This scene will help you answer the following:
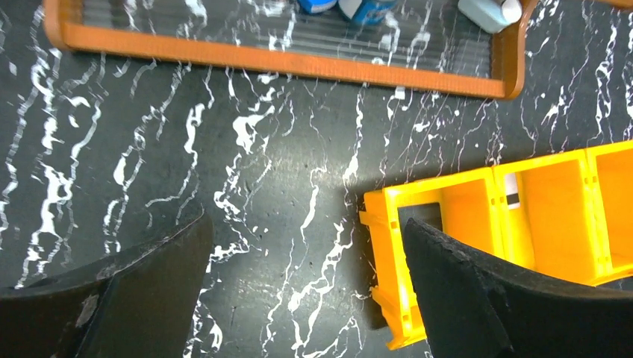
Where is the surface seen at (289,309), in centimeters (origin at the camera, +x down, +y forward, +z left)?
(14.0, 35.4, 2.4)

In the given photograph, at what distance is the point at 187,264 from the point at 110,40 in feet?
0.910

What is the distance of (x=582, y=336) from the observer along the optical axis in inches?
2.11

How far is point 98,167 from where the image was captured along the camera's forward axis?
0.315 meters

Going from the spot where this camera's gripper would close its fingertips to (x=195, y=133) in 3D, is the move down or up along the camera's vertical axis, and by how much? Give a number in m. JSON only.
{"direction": "up", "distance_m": 0.068}

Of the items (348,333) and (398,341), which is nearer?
(398,341)

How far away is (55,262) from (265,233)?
0.202 meters

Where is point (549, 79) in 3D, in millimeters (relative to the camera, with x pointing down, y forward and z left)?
(-139, 432, -323)

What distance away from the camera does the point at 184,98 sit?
0.333m

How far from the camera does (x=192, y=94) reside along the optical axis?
0.334m

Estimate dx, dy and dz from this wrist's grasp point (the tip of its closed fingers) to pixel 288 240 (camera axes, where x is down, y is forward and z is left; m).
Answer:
(0.046, 0.205, 0.022)

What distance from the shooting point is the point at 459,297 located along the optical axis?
0.302 ft

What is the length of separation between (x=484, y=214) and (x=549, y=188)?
12.9 centimetres

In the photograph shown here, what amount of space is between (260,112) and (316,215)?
0.129 meters

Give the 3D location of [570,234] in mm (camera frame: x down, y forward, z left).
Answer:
(59, 361, -295)

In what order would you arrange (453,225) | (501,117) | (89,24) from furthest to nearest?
1. (501,117)
2. (453,225)
3. (89,24)

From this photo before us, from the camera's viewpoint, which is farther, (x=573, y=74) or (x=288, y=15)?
(x=573, y=74)

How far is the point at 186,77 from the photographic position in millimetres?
333

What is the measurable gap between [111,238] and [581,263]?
0.503 metres

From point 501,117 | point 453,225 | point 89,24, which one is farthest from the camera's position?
point 501,117

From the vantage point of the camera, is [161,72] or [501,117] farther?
[501,117]

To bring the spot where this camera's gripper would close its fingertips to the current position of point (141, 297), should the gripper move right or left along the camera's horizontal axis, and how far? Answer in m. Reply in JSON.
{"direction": "left", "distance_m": 0.044}

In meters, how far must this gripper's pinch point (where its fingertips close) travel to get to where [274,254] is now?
0.214

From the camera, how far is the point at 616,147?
1.161 ft

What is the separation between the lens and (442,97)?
396 millimetres

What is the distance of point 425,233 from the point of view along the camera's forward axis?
4.73 inches

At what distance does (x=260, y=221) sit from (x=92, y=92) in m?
0.210
